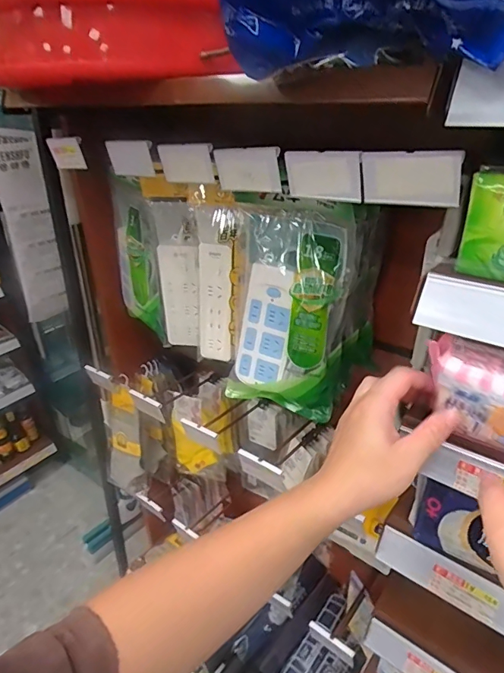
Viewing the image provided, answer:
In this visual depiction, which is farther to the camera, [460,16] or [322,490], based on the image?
[322,490]

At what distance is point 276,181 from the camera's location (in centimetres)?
44.7

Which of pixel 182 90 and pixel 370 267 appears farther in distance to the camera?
pixel 370 267

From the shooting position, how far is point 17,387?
2.52 metres

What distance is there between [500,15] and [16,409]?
2.72 meters

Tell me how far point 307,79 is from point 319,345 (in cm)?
32.0

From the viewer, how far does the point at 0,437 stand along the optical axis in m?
2.45

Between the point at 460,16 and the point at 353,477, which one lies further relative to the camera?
the point at 353,477

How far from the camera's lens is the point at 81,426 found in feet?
8.71

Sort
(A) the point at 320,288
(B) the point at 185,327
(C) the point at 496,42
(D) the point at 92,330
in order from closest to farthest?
(C) the point at 496,42 < (A) the point at 320,288 < (B) the point at 185,327 < (D) the point at 92,330

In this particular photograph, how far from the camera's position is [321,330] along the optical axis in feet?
1.92

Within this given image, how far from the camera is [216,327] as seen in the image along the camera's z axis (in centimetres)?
68.6

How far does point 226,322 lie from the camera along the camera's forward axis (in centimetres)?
68.1

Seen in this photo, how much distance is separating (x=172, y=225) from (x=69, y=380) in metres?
2.19

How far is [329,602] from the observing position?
1.07 metres

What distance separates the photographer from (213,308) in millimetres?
673

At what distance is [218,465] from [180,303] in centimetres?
45.6

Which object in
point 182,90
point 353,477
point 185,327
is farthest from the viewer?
point 185,327

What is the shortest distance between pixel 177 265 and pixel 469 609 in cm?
59.0

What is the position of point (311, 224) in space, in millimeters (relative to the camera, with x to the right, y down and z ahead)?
(75, -141, 561)

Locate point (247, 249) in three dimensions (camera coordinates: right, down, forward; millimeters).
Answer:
(-6, -119, 612)

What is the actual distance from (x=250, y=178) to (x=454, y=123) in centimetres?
22.1

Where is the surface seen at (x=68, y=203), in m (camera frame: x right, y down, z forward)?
(-0.331, -0.239, 0.805)
